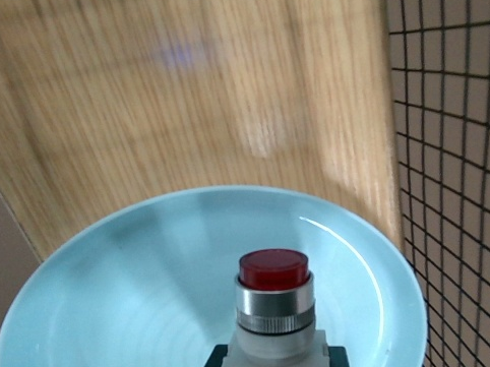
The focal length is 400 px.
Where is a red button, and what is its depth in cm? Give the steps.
Location: (267, 269)
Endpoints: (240, 269), (308, 269)
Apparent size = 308 - 240 = 68 px
True size ≈ 2.2 cm
Distance from the camera = focal length × true size / apparent size = 400 × 2.2 / 68 = 12.9 cm
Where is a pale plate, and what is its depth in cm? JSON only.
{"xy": [121, 317], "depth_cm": 17.1}
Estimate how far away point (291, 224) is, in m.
0.17
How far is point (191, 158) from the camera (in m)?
0.15
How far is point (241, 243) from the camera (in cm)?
16.7
